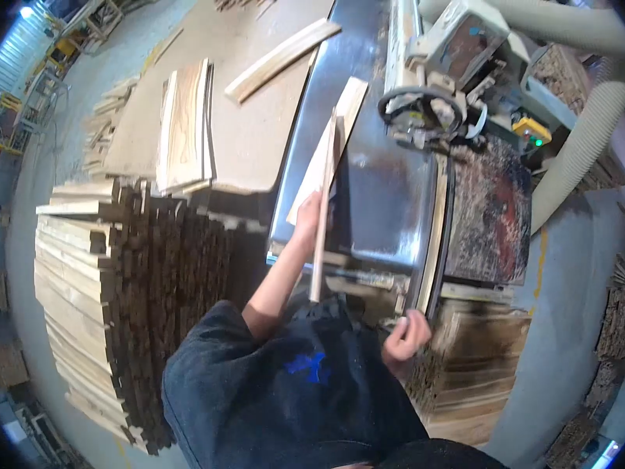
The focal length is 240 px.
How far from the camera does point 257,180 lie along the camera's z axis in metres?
0.68

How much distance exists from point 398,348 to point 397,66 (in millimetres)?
713

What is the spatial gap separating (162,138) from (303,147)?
0.48 metres

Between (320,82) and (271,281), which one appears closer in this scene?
(271,281)

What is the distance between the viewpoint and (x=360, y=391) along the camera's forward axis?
24.2 centimetres

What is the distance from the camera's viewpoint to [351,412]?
202 mm

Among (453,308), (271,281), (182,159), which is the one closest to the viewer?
(271,281)

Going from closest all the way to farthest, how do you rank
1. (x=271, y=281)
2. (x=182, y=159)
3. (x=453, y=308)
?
(x=271, y=281)
(x=182, y=159)
(x=453, y=308)

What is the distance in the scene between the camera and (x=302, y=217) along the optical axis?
1.686ft

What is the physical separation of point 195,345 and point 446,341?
1.05 m

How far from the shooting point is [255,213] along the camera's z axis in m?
1.42

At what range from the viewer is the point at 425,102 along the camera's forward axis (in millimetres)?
436

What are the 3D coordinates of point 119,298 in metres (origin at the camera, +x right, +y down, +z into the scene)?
(-0.506, 0.166, 0.460)

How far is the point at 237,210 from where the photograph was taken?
4.628 feet

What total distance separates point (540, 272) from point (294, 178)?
2001mm

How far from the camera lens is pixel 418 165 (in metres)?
0.63

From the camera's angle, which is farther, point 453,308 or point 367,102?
point 453,308

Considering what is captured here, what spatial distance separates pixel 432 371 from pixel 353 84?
130.2cm

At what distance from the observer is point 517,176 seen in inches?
24.54

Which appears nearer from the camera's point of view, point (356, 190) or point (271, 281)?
point (271, 281)

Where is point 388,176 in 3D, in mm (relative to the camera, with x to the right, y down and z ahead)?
(212, -163, 637)

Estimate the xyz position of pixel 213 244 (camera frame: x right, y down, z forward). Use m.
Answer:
(-0.458, 0.047, 1.043)

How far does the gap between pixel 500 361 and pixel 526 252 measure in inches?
23.70
